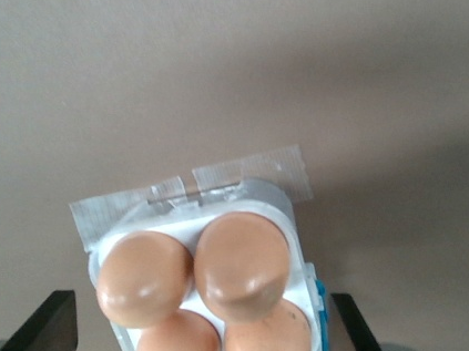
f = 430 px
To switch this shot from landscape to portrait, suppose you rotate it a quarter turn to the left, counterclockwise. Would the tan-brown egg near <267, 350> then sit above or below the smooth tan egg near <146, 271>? Above.
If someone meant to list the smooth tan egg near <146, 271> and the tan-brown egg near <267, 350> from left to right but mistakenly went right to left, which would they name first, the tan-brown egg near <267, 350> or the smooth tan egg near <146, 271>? The tan-brown egg.
